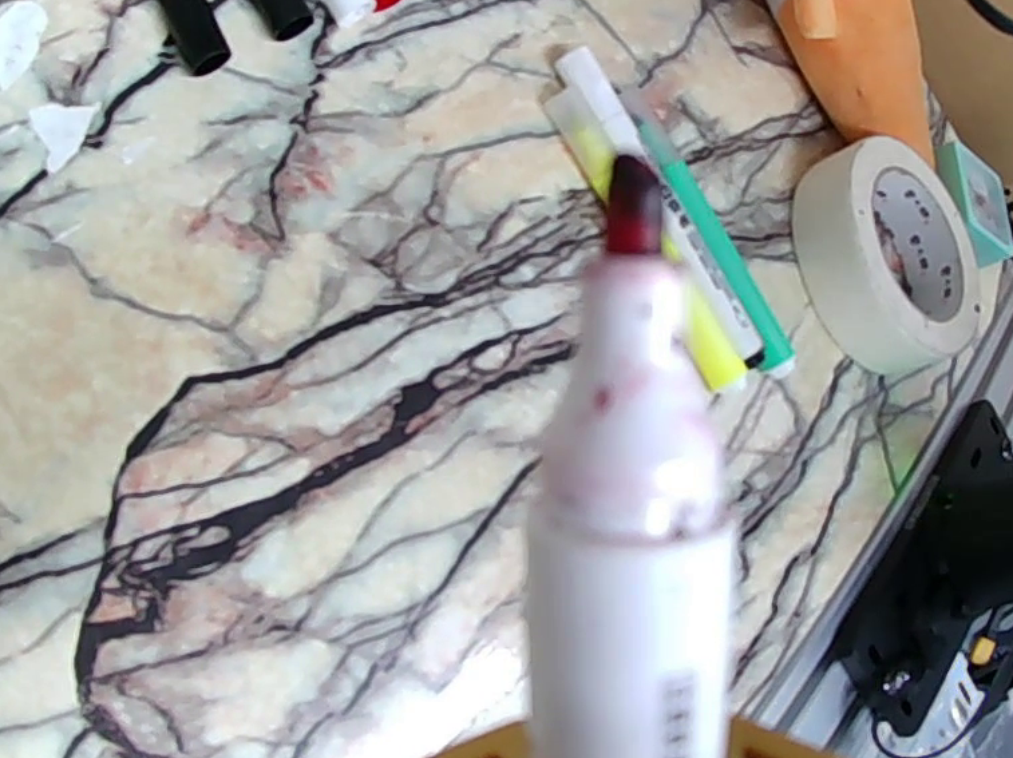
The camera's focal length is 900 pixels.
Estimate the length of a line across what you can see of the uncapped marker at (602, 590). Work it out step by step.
Physical size ~ 1.4 cm
Edge pixels: (528, 589), (734, 592)
Size in the image = sqrt((734 - 528)**2 + (592 - 589)**2) = 206 px
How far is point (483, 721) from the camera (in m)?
0.245
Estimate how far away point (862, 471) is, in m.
0.394
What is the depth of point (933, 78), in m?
0.625
